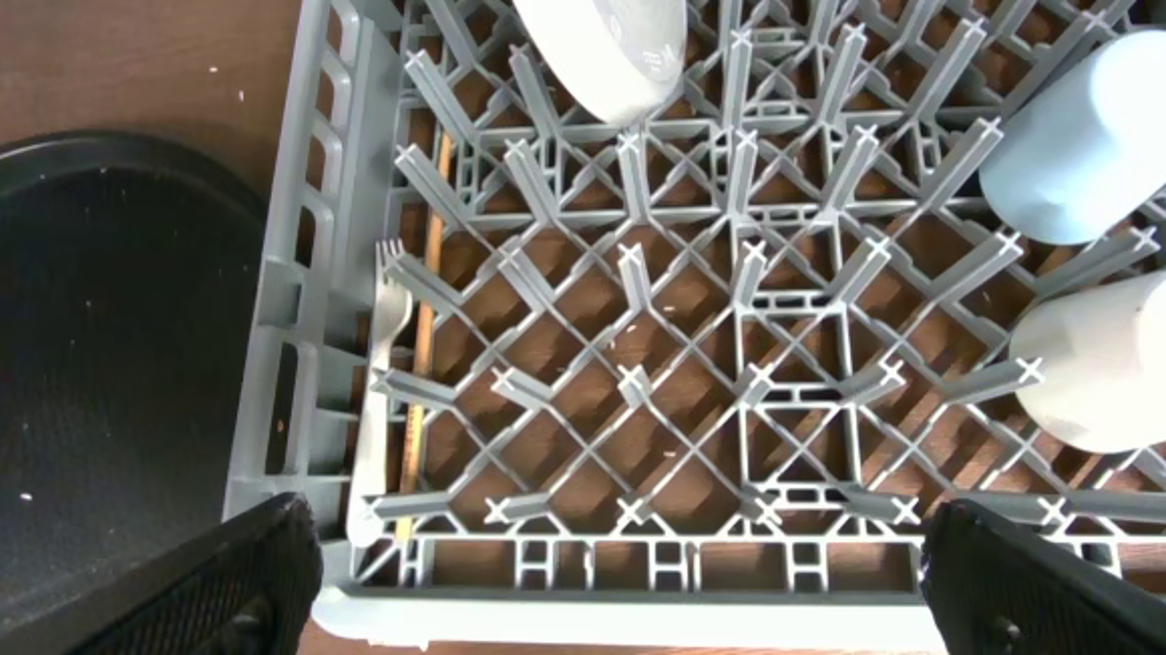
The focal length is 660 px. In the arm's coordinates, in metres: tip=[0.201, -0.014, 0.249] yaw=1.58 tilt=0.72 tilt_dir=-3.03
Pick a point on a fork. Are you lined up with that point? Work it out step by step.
Fork: pixel (372, 414)
Where the gripper would land, going straight down: (667, 498)
Error right in the image ≈ -0.153 m
Error up in the image ≈ 0.040 m
Image right, in the arm's axes = (cos(yaw), sin(yaw)) = (cos(1.58), sin(1.58)) = (-0.009, 1.000)
Image up, in the arm's axes = (-sin(yaw), cos(yaw)) = (-1.000, -0.009)
Move = error right × image right + error up × image up = -0.153 × (-0.009, 1.000) + 0.040 × (-1.000, -0.009) = (-0.039, -0.153) m
New position = tip + move = (0.201, -0.014) + (-0.039, -0.153) = (0.162, -0.167) m
Length of the move = √((-0.039)² + (-0.153)²) = 0.158 m
Lined up (within 0.02 m)? 0.158 ≥ 0.02, so no
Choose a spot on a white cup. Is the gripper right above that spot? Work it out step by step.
White cup: pixel (1152, 358)
Where the gripper would land, going straight down: (667, 498)
Error right in the image ≈ 0.184 m
Error up in the image ≈ 0.052 m
Image right, in the arm's axes = (cos(yaw), sin(yaw)) = (cos(1.58), sin(1.58)) = (-0.009, 1.000)
Image up, in the arm's axes = (-sin(yaw), cos(yaw)) = (-1.000, -0.009)
Move = error right × image right + error up × image up = 0.184 × (-0.009, 1.000) + 0.052 × (-1.000, -0.009) = (-0.054, 0.184) m
New position = tip + move = (0.201, -0.014) + (-0.054, 0.184) = (0.147, 0.170) m
Length of the move = √((-0.054)² + 0.184²) = 0.192 m
Lined up (within 0.02 m)? 0.192 ≥ 0.02, so no
